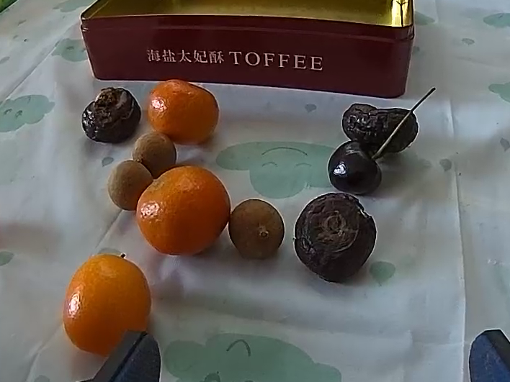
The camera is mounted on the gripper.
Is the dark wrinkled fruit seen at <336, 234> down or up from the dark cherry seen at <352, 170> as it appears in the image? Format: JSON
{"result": "down"}

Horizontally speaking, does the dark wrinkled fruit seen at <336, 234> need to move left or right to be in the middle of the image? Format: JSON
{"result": "left"}

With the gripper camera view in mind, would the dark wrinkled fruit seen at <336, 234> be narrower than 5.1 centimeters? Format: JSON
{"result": true}

